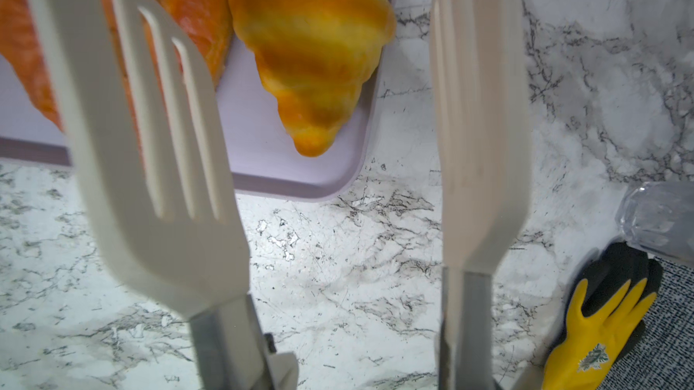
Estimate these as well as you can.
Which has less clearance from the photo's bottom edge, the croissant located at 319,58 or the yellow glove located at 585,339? the yellow glove
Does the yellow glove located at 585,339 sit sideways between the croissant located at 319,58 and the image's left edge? no
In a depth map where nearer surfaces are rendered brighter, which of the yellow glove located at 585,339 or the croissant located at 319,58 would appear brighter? the croissant
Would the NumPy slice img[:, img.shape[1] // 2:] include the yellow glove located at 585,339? yes
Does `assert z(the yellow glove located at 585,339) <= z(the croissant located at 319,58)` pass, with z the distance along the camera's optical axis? no
